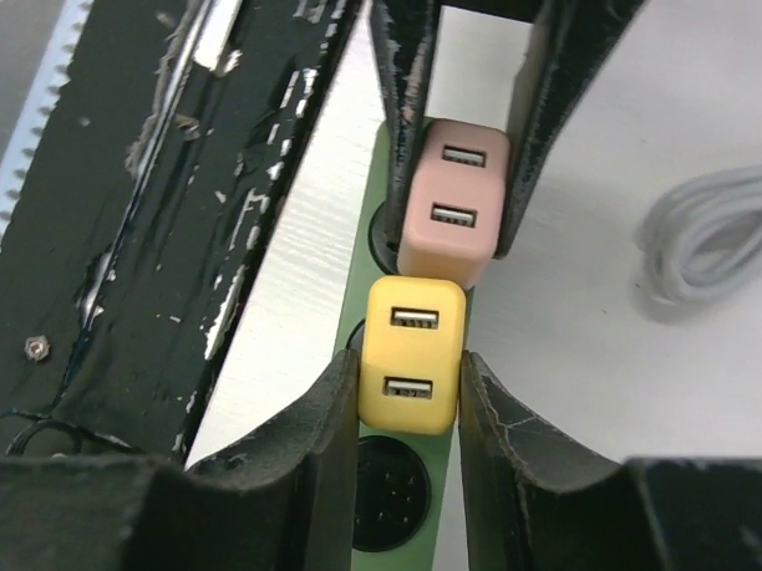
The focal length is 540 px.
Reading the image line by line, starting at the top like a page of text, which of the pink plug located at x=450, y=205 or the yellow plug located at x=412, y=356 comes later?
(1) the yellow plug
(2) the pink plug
(1) the yellow plug
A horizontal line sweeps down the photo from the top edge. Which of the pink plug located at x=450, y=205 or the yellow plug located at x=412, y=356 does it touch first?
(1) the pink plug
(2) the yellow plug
(1) the pink plug
